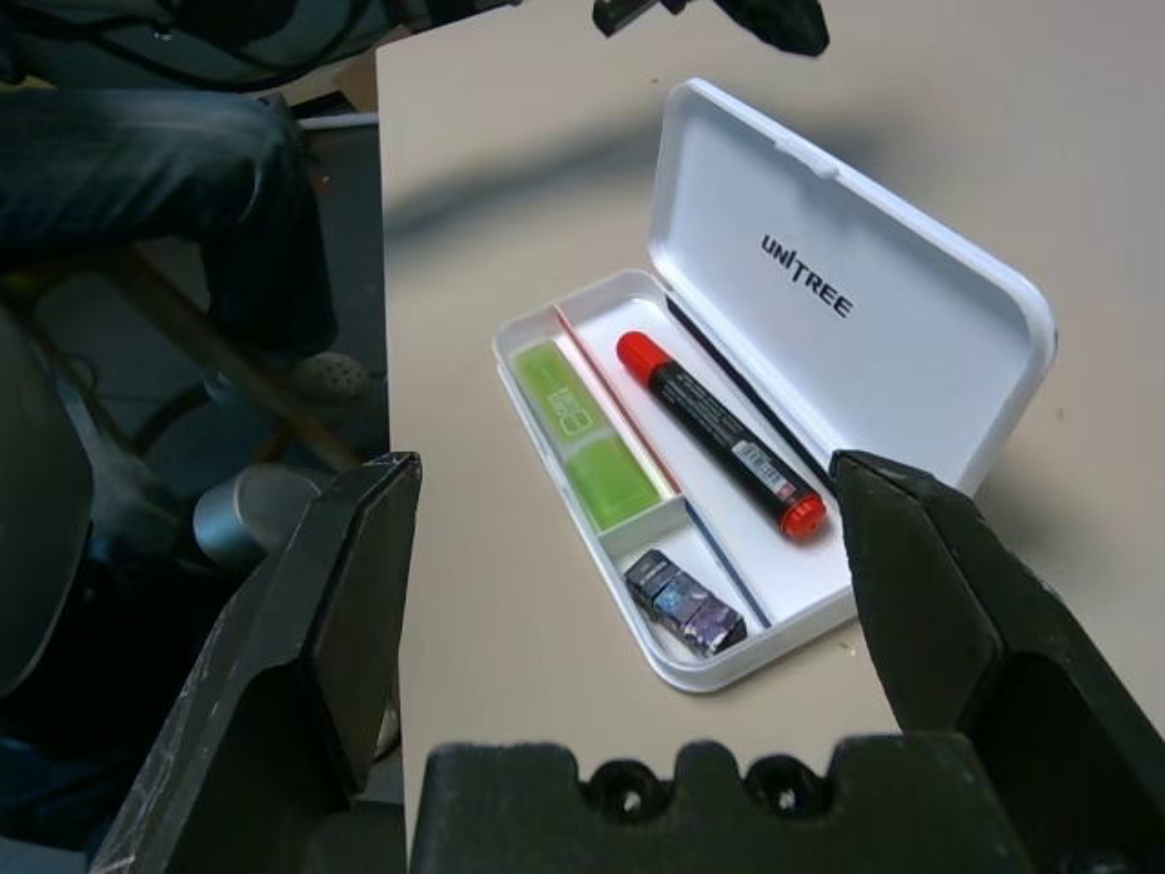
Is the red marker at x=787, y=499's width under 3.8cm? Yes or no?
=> yes
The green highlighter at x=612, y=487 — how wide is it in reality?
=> 2.6cm
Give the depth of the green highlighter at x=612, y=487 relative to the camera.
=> 28.2cm
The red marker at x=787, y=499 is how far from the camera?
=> 24.8cm
